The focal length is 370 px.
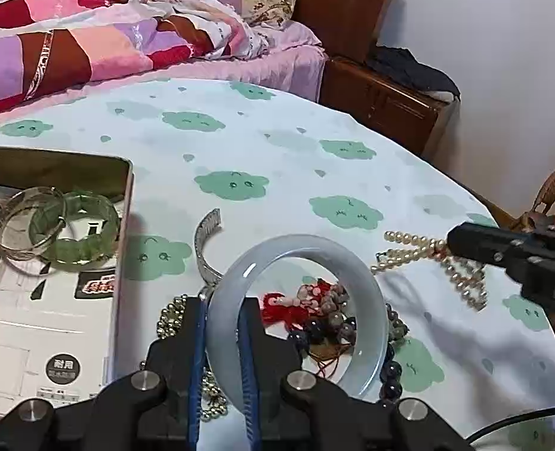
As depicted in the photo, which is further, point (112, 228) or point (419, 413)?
point (112, 228)

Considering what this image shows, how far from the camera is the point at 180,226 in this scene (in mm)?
270

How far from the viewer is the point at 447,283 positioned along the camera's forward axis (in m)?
0.289

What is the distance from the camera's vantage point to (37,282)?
189 mm

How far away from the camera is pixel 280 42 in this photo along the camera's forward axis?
1.364 meters

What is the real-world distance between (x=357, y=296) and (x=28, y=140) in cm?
33.3

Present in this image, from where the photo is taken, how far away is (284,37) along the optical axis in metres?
1.398

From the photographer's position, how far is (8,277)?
7.18 inches

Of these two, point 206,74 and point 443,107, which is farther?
point 443,107

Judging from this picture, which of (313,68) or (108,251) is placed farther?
(313,68)

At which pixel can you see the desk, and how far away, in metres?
(273, 160), 0.371 metres

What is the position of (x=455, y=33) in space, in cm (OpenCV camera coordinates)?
(85.8, -85.5, 138.3)

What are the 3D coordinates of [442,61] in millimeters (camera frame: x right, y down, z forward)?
(806, -750, 1485)

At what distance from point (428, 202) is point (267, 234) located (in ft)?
0.651

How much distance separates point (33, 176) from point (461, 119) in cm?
176.5

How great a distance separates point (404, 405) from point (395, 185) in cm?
34.2

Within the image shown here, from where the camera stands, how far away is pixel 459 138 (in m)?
1.597

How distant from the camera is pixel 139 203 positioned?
0.278 m

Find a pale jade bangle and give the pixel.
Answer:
(297,317)
